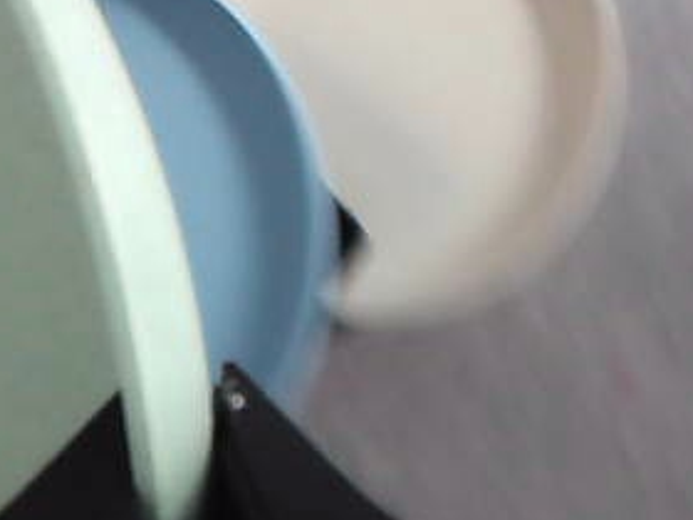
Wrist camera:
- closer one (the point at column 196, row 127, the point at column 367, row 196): The point at column 196, row 127.
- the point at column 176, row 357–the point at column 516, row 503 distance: 409 mm.
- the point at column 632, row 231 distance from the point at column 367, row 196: 188 mm.
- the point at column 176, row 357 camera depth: 104 mm.
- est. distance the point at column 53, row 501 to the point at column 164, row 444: 11 mm.
